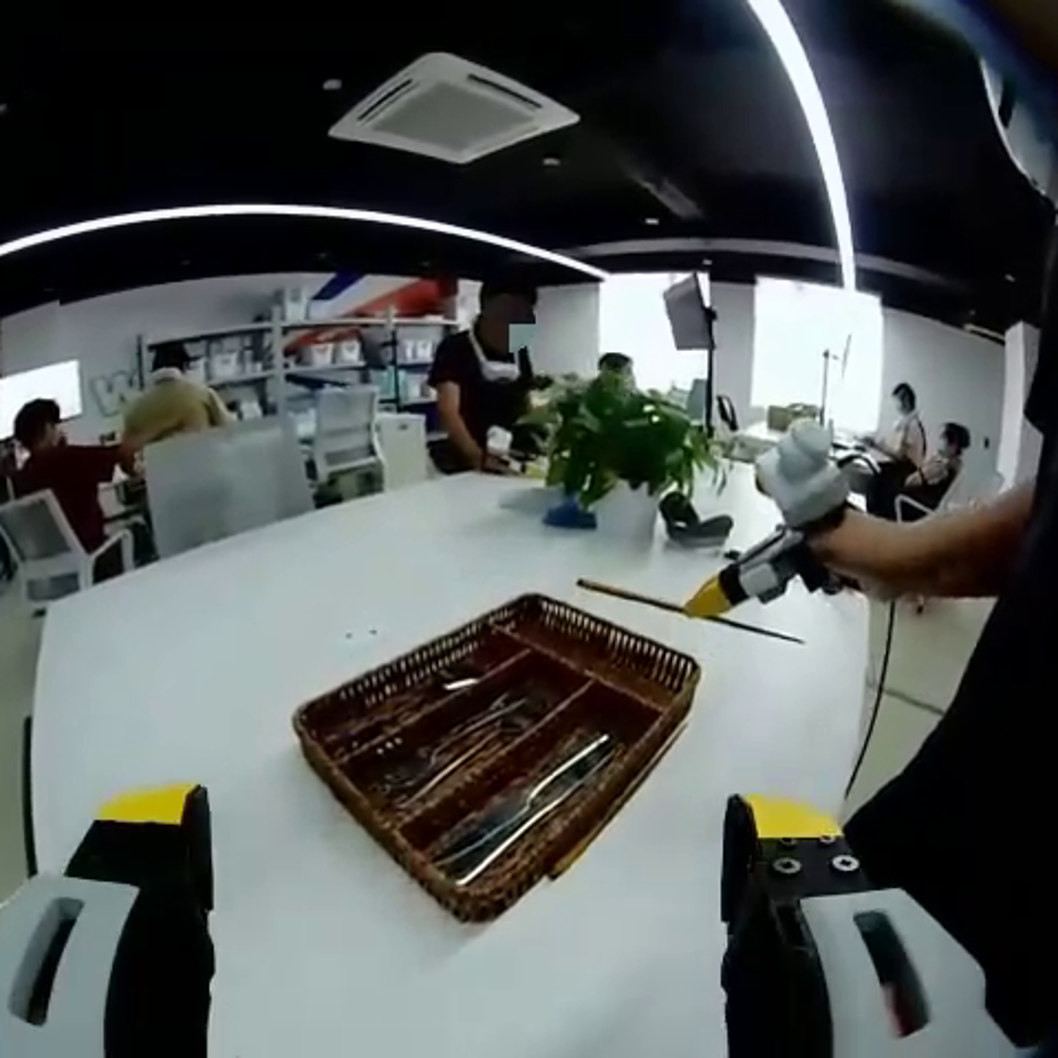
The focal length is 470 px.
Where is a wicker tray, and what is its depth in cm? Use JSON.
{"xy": [591, 682], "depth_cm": 45.3}
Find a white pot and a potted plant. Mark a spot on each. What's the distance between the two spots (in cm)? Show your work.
White pot: at (627, 516), depth ≈ 89.5 cm
Potted plant: at (620, 446), depth ≈ 80.0 cm
Gap across the image ≈ 12.7 cm
Depth gap = 89.5 − 80.0 = 9.5 cm
Straight-line distance = √(gap across the image² + depth gap²) = √(12.7² + 9.5²) = 15.9 cm
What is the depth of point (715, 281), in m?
3.929
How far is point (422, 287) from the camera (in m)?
4.693
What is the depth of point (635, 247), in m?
4.196
